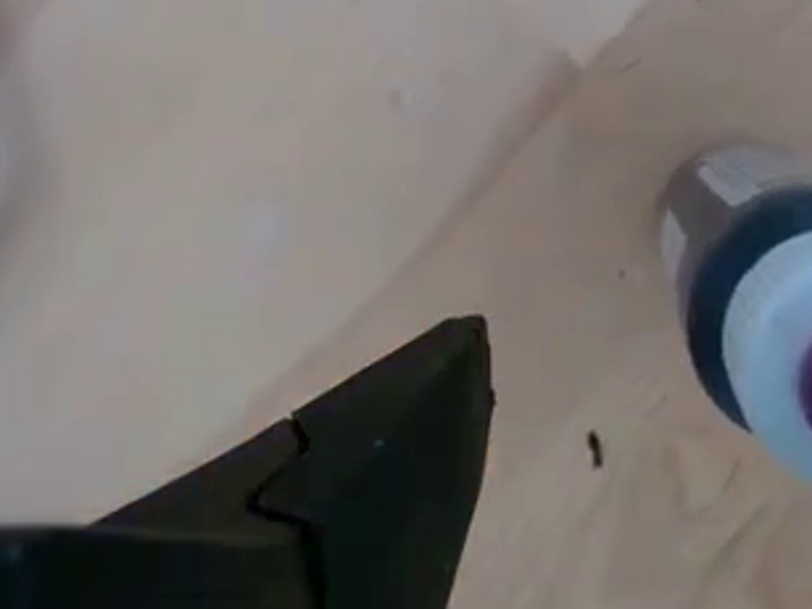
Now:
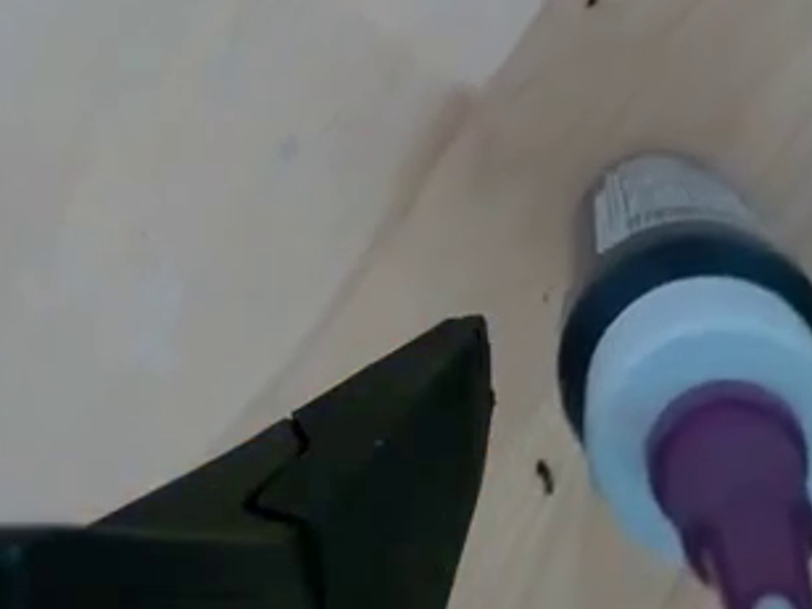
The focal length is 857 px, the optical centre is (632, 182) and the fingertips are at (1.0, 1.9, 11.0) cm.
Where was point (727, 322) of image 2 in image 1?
out of view
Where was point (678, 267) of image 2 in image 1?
out of view
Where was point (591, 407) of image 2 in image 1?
[735, 340]
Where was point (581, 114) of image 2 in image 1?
[678, 100]
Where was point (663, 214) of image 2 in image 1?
[789, 177]
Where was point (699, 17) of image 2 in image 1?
[802, 22]
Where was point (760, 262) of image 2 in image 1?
out of view
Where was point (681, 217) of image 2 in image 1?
[807, 180]
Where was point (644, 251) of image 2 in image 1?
[779, 203]
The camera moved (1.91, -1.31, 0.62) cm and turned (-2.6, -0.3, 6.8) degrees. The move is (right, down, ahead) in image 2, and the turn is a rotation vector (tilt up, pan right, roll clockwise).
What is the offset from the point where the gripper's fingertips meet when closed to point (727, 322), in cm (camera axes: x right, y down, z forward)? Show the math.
In image 1: out of view, so can't triangulate
Depth by eye ~ 8.7 cm
Right of the camera = (x - centre x) * depth / focal length = (727 - 632) * 8.7 / 857 = 1.0 cm
Down from the camera = (y - centre y) * depth / focal length = (322 - 182) * 8.7 / 857 = 1.4 cm
Offset = (right, down, depth) - fingertips = (1.0, 1.4, 8.7) - (1.0, 1.9, 11.0) = (0.0, -0.5, -2.3) cm
Would closing now pinch that exact spot? maybe
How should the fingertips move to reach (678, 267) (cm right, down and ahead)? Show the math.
In image 1: out of view, so can't triangulate
Depth by eye ~ 10.0 cm
Right of the camera = (x - centre x) * depth / focal length = (678 - 632) * 10.0 / 857 = 0.5 cm
Down from the camera = (y - centre y) * depth / focal length = (267 - 182) * 10.0 / 857 = 1.0 cm
Offset = (right, down, depth) - fingertips = (0.5, 1.0, 10.0) - (1.0, 1.9, 11.0) = (-0.5, -0.9, -1.0) cm
Would closing now pinch that exact spot? maybe
